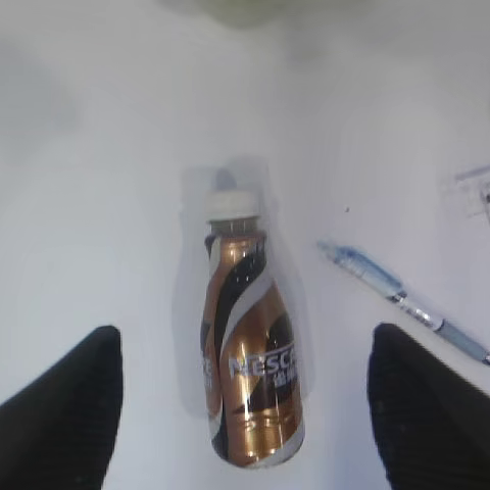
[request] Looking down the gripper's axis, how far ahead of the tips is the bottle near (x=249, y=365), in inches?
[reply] Around 5.3 inches forward.
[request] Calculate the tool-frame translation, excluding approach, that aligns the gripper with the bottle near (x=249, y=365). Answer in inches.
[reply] It's 0.1 inches right and 3.9 inches down in the gripper's frame.
